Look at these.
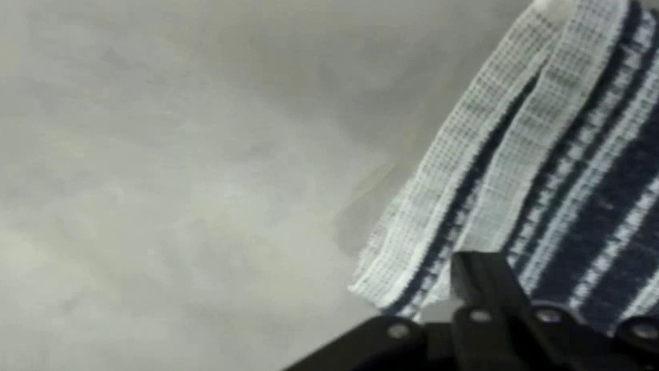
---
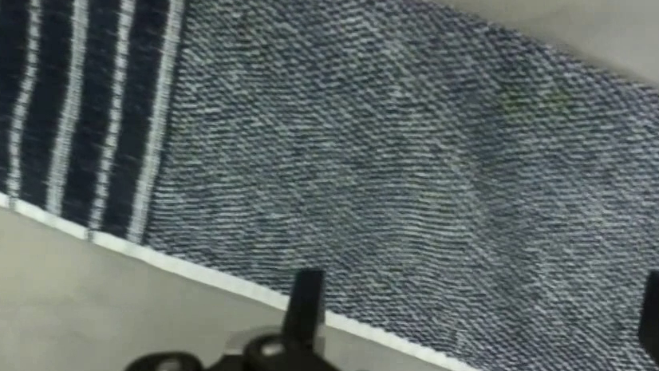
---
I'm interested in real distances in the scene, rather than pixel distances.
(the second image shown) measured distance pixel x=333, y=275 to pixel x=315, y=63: 10.3 centimetres.
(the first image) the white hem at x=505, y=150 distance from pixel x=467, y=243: 3.3 centimetres.
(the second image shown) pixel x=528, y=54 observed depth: 24.7 centimetres.
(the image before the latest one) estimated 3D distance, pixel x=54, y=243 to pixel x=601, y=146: 20.0 centimetres.
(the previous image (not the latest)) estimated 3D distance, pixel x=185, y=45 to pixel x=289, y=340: 11.7 centimetres.
